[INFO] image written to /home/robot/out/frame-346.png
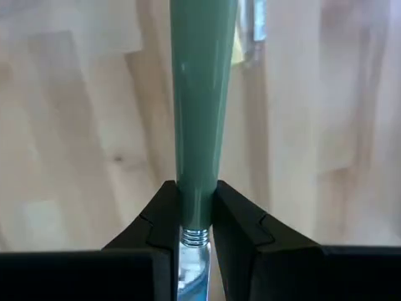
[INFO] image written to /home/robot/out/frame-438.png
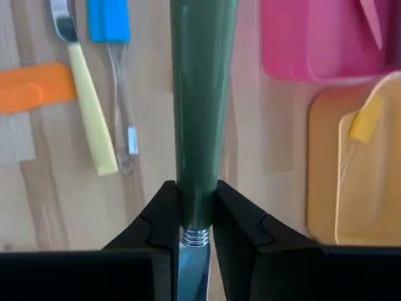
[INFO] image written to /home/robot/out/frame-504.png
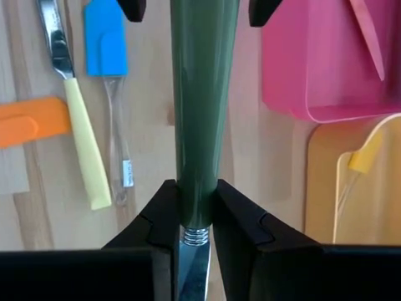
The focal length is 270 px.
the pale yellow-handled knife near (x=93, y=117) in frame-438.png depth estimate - 22cm
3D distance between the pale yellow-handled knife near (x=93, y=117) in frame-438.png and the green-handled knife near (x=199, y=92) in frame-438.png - 17cm
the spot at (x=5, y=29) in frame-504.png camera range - 19cm
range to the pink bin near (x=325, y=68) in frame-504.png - 31cm
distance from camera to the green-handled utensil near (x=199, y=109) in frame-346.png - 8cm
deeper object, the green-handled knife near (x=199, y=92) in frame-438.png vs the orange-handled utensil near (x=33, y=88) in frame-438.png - the orange-handled utensil
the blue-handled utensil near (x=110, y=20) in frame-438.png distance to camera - 21cm
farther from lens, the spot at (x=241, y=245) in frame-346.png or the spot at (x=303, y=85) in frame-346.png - the spot at (x=303, y=85) in frame-346.png
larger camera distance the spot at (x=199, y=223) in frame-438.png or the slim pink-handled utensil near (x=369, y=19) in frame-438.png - the slim pink-handled utensil near (x=369, y=19) in frame-438.png
